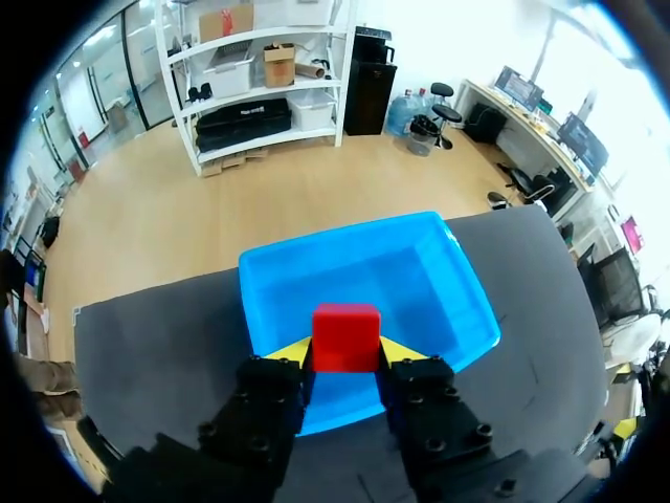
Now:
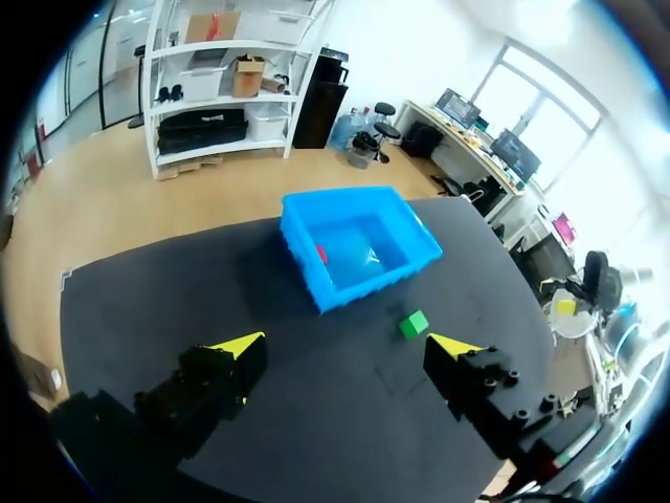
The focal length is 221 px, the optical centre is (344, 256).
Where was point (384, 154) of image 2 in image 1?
[446, 139]
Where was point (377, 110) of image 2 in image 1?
[434, 91]
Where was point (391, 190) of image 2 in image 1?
[434, 217]
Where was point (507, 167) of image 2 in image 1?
[576, 157]
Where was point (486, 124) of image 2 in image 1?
[550, 106]
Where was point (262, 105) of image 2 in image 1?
[305, 92]
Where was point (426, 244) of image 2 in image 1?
[479, 316]
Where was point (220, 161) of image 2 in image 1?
[265, 154]
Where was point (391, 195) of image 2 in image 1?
[434, 226]
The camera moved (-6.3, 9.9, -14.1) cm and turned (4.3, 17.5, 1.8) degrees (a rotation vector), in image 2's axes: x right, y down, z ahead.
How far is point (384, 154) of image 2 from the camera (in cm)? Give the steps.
Same point in image 1: (446, 139)
Lens distortion: too large to triangulate
Depth ≈ 232.0 cm
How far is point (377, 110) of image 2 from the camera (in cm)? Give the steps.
Same point in image 1: (434, 91)
Lens distortion: too large to triangulate
Depth ≈ 190.4 cm
